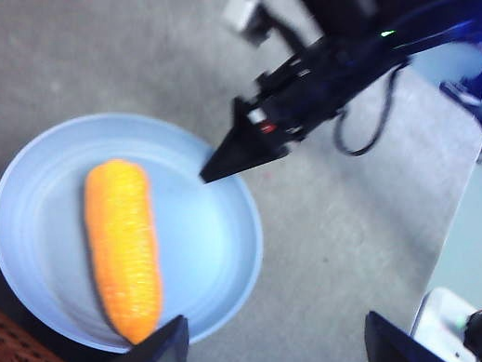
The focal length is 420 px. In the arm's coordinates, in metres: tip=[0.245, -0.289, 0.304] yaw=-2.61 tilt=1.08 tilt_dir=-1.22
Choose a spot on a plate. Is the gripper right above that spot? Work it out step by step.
Plate: pixel (210, 233)
Going straight down, the gripper lands: below the picture
Offset right in the picture ≈ 0.002 m
Offset up in the picture ≈ 0.220 m
Picture right, in the arm's axes = (cos(yaw), sin(yaw)) = (cos(-2.61), sin(-2.61)) = (-0.862, -0.507)
Picture up, in the arm's axes = (-sin(yaw), cos(yaw)) = (0.507, -0.862)
Move = offset right × picture right + offset up × picture up = 0.002 × (-0.862, -0.507) + 0.220 × (0.507, -0.862) = (0.110, -0.191) m
New position = tip + move = (0.245, -0.289) + (0.110, -0.191) = (0.355, -0.480) m
Distance to move = √(0.110² + (-0.191)²) = 0.220 m
Lined up (within 0.02 m)? 0.220 ≥ 0.02, so no
